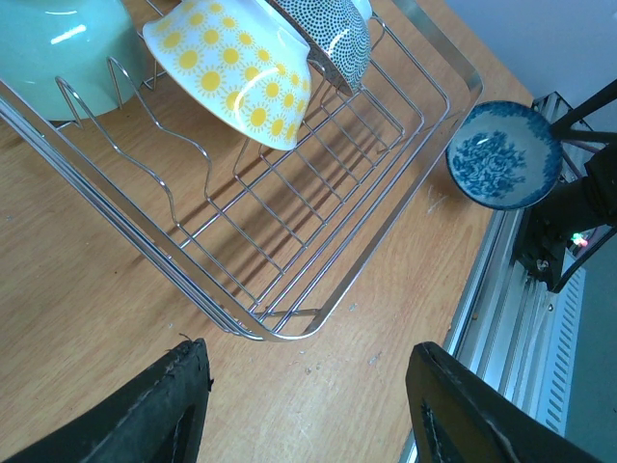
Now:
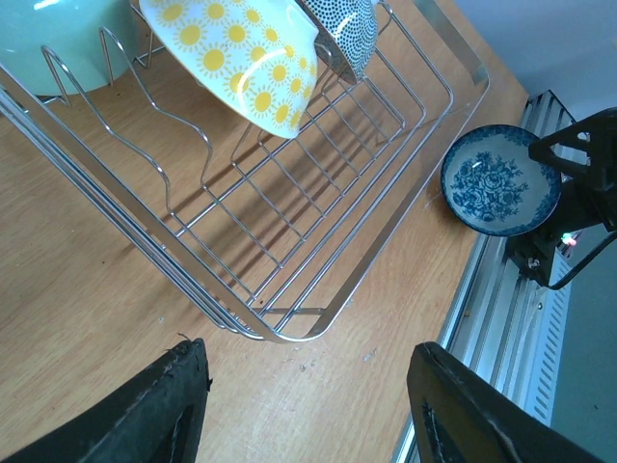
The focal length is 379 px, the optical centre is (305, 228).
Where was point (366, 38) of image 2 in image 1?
[359, 52]
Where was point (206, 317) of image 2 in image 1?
[212, 322]
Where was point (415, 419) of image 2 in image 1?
on the gripper
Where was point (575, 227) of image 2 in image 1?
[585, 226]
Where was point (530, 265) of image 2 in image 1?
[539, 267]
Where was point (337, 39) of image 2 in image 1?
[330, 54]
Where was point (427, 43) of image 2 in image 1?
[426, 53]
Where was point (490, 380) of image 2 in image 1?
[499, 383]
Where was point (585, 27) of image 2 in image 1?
[586, 29]
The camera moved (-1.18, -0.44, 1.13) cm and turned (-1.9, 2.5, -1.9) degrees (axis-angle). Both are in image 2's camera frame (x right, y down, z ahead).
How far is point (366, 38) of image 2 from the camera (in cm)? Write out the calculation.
Same point in image 1: (359, 52)
Lens distortion: small
With the camera's turn undone = (359, 52) rotated by (1.9, -2.5, 1.9) degrees = (349, 39)
Disparity in x = 349 − 366 = -17 px
Pixels from centre = 349 − 305 = 44 px
Depth = (focal length × move right − pixels from centre × move ahead) / disparity = (379 × (-1.18) − 44 × 1.13) / (-17) = (-447.22 − 49.72) / (-17) = -496.94 / (-17) = 29.2 cm
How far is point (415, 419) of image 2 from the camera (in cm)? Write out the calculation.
Same point in image 1: it moves with the camera, so can't triangulate
Estimated depth ≈ 9.0 cm
